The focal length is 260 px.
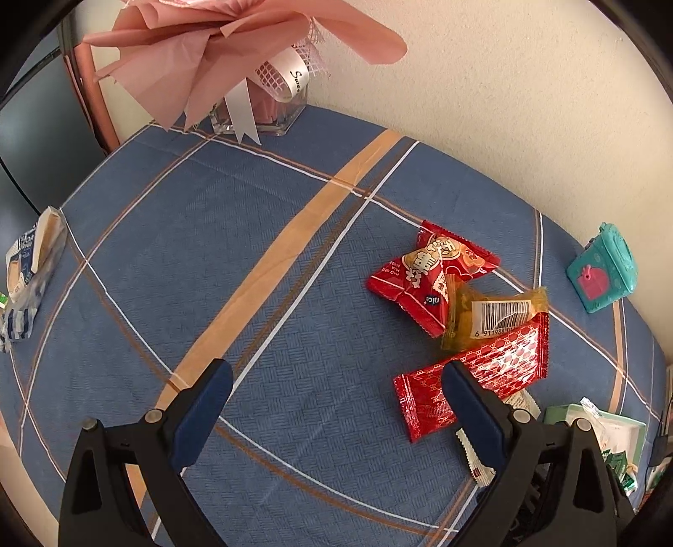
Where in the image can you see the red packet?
(478, 373)

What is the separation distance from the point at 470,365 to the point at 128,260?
0.296 m

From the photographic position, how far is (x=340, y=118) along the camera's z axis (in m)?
0.306

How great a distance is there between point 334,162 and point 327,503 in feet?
1.014

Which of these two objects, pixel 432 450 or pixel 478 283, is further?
pixel 478 283

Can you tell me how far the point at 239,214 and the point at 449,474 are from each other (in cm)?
27.7

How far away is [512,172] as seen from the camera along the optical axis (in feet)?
0.918

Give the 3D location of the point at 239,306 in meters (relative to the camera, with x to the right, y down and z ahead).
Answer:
(-0.070, 0.013, 0.182)

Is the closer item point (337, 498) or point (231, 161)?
point (337, 498)

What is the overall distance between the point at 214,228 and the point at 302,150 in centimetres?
13.6

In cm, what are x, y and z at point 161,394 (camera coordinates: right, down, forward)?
(-12.7, 7.8, 14.7)

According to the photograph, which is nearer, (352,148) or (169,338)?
(169,338)

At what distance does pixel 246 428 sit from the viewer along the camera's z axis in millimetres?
146

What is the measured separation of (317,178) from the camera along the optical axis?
24.3 centimetres

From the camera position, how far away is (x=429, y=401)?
0.142 m

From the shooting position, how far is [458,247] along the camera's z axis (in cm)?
16.5

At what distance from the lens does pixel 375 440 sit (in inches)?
5.88

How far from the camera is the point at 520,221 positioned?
0.246 meters
